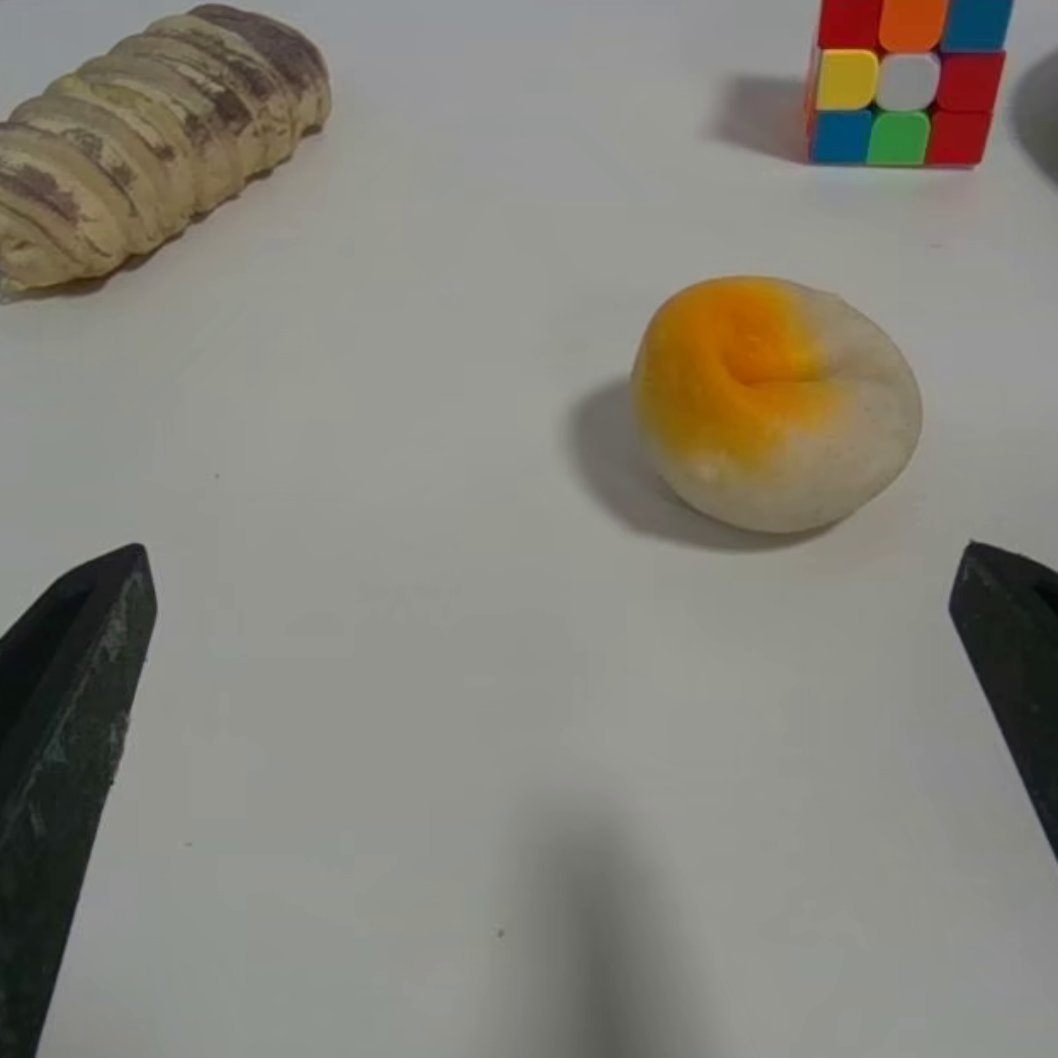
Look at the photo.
How wide is the orange-and-cream bun, so I know how far to open the claw? Tell me briefly. Answer: The orange-and-cream bun has a width of 0.062 m.
How far from the camera would you say the orange-and-cream bun is? Tell me briefly. Answer: In this image, the depth of the orange-and-cream bun is roughly 0.231 m.
